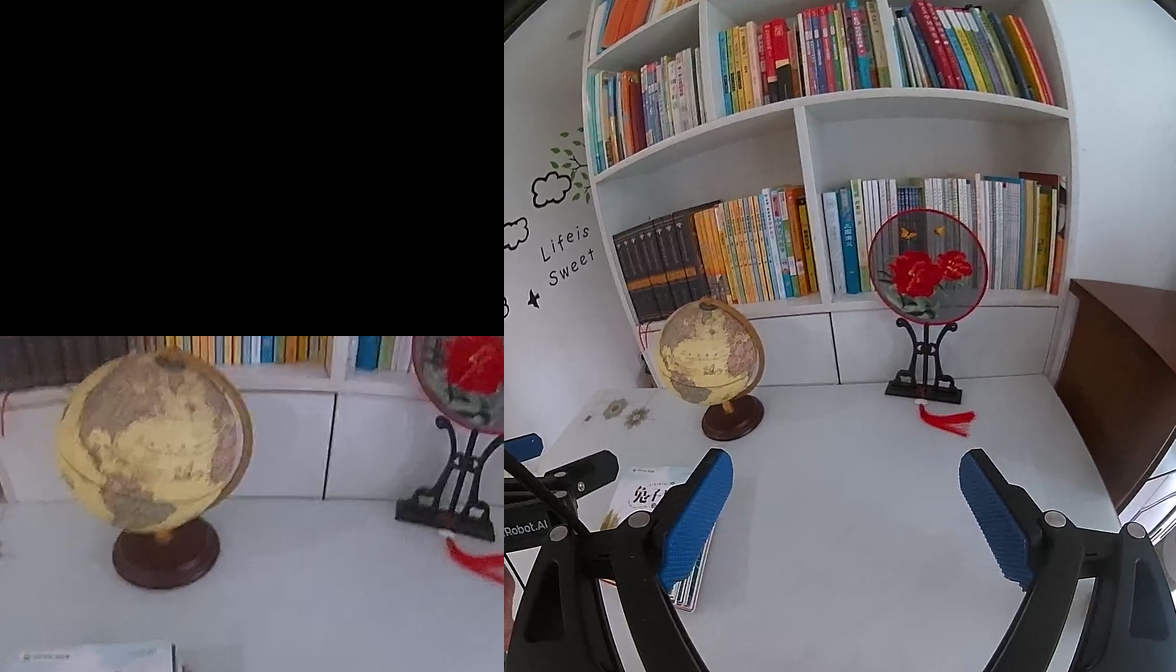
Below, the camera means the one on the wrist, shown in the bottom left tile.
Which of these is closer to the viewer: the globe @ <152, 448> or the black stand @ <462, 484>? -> The globe
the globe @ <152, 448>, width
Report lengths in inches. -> 7.5 inches
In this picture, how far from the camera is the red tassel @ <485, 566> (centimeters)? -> 56.1 centimeters
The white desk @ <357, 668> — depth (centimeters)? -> 46.4 centimeters
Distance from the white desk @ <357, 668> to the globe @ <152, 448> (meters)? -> 0.305 meters
